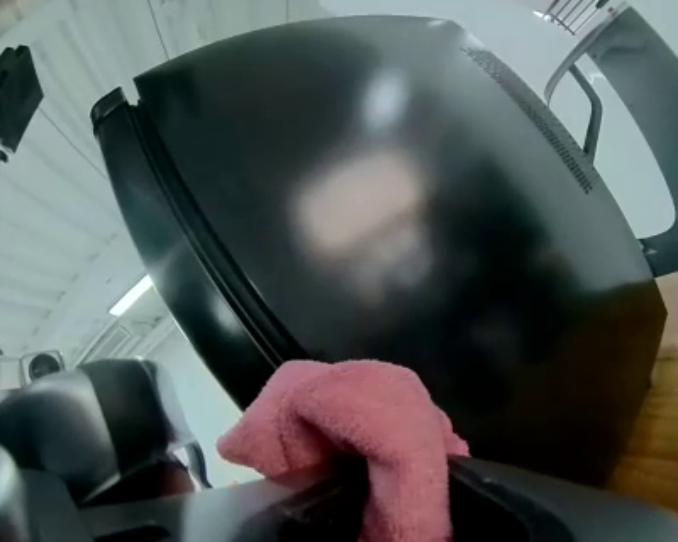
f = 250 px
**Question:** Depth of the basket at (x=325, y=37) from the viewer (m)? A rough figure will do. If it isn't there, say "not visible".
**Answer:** not visible

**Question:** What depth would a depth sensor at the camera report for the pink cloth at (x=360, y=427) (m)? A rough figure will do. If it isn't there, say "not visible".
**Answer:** 0.07m.

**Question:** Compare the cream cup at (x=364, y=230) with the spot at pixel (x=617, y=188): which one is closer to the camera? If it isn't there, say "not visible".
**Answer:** not visible

